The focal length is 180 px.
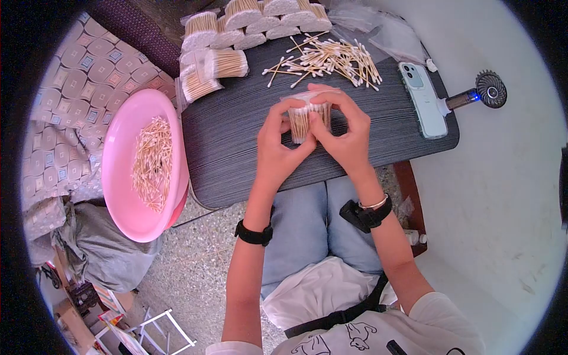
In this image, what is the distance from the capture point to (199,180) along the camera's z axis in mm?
307

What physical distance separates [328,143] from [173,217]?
39.9 cm

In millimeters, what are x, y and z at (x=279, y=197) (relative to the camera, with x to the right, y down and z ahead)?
(-34, 18, 342)

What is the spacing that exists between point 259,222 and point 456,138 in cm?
44.1

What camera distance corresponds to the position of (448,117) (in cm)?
26.4

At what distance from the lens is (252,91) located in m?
0.28

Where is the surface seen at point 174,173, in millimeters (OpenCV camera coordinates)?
(-212, -25, 259)

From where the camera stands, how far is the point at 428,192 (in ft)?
1.76

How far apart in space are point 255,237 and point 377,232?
0.701 feet

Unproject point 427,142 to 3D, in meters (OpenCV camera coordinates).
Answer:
(0.253, -0.089, 0.279)

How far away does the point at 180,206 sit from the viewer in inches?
14.74

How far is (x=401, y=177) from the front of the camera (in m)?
0.74

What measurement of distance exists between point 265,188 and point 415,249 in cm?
76.5

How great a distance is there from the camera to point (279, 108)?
20.4cm

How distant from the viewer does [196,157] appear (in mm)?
303

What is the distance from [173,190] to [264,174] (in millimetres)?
172

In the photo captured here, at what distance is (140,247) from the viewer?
0.62 m
